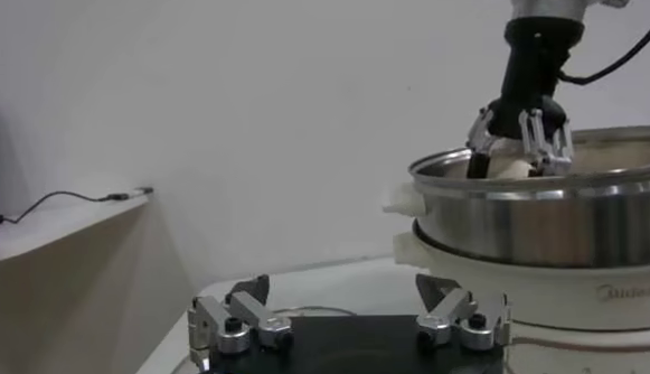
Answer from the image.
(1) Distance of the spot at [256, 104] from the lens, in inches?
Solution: 28.1 in
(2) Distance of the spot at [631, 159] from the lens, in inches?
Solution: 17.2 in
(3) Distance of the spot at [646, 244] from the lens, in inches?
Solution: 10.1 in
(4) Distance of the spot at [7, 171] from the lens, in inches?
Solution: 30.1 in
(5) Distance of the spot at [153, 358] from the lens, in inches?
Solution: 20.8 in
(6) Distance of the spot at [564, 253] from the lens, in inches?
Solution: 10.9 in
